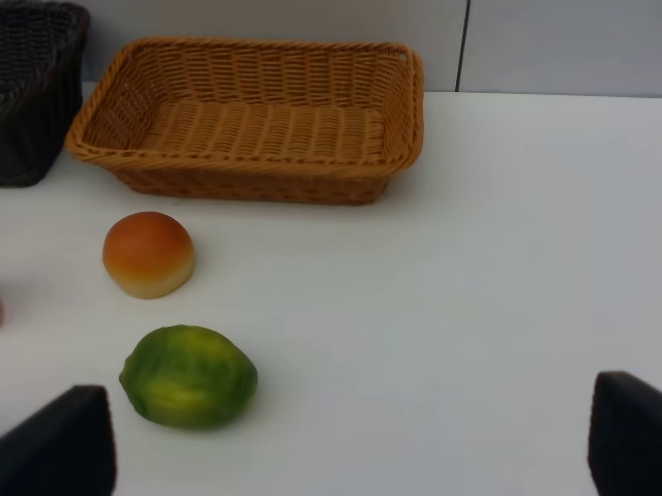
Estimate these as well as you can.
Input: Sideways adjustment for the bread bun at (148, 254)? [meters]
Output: 0.137 m to the left
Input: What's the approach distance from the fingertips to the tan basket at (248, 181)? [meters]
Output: 0.409 m
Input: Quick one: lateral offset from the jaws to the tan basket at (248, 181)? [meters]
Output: 0.071 m to the left
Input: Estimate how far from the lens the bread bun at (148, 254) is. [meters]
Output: 0.461 m
